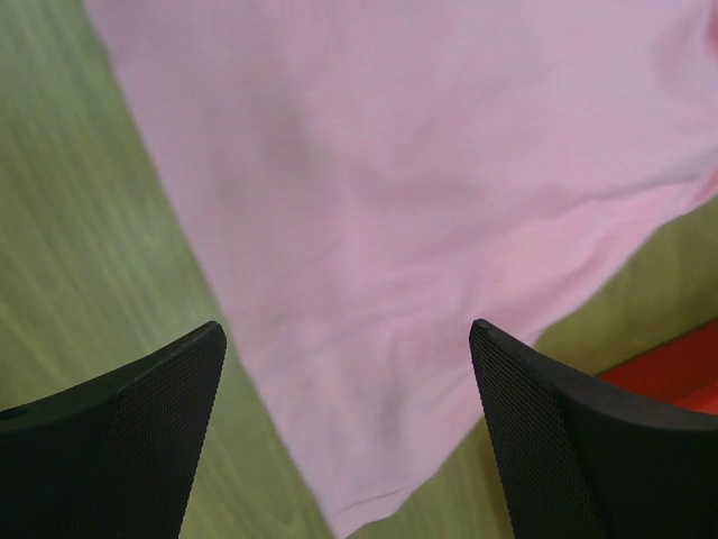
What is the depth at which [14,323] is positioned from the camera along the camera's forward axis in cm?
22.5

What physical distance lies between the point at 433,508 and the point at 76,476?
0.32 metres

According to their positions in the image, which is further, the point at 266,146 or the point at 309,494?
the point at 309,494

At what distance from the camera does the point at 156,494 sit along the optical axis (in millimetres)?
100

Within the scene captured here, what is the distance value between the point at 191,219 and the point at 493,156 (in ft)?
0.58

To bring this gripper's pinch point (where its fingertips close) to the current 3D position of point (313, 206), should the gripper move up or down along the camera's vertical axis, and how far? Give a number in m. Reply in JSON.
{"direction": "up", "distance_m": 0.056}

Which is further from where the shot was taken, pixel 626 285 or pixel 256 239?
pixel 626 285

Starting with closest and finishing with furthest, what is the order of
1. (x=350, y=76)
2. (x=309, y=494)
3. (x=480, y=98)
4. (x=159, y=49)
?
1. (x=159, y=49)
2. (x=350, y=76)
3. (x=480, y=98)
4. (x=309, y=494)

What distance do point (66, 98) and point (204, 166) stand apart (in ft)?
0.22

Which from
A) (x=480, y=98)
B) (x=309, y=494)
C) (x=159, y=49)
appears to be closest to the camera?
(x=159, y=49)

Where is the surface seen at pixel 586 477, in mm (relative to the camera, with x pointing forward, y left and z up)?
(72, -37, -34)

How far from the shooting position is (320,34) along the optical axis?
223 millimetres

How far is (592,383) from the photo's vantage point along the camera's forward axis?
0.09 m

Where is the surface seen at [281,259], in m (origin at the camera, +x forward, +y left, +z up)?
(0.251, 0.046, 0.007)

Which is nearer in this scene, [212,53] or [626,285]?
[212,53]

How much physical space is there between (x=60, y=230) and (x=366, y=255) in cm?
16.1

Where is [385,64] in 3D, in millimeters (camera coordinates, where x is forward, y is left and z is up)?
(235, -12, 111)

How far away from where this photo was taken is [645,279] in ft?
1.07

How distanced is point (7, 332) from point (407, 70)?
25.3cm

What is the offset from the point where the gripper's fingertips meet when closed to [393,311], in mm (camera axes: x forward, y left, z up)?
(130, -26, -5)

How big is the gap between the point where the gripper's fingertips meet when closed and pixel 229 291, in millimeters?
122

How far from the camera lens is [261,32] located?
0.707 feet

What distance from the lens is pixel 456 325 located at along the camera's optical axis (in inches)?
11.58

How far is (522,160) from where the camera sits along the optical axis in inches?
10.71

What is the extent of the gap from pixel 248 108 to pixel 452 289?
16.2 centimetres

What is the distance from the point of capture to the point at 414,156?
0.832 ft

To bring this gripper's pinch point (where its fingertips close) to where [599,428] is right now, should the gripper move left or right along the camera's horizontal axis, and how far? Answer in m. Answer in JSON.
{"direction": "right", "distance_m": 0.043}
